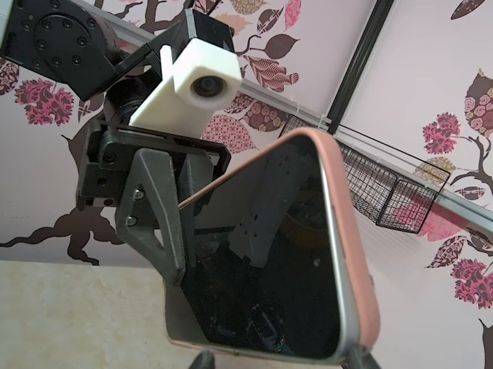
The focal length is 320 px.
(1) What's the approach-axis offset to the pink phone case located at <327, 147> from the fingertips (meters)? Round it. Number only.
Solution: 0.04
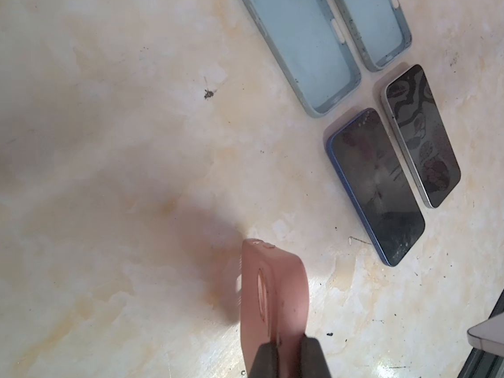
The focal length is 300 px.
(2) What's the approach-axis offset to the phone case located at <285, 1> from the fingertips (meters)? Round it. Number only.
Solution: 0.25
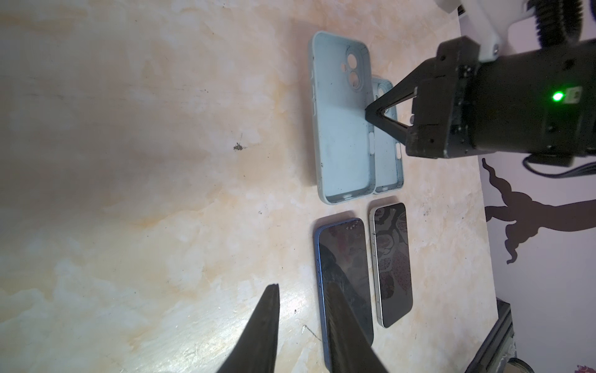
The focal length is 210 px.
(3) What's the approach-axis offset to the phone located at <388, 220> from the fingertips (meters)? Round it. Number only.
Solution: 0.17
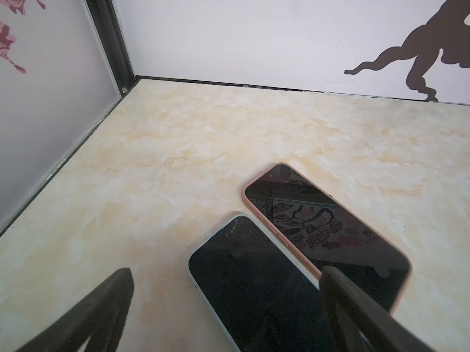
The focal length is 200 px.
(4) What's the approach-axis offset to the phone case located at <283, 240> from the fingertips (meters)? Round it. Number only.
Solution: 0.07
